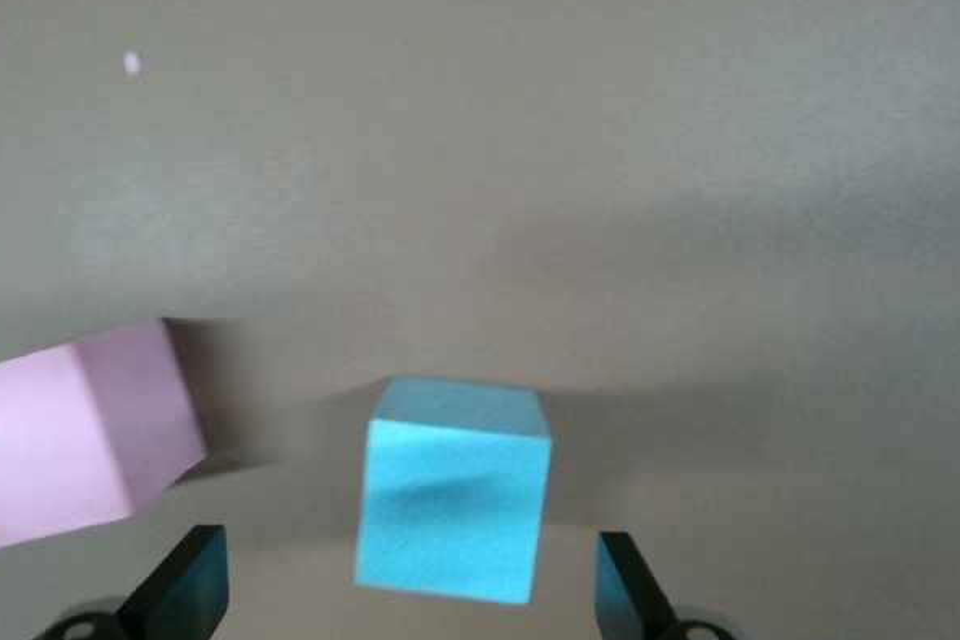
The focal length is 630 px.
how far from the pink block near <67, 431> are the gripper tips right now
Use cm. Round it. 13cm
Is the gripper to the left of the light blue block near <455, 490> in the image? Yes
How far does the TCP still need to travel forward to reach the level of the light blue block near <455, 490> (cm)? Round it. 4cm
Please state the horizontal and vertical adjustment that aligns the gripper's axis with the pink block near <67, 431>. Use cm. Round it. Left 12cm, then up 2cm
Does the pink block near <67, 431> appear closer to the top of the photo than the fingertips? Yes
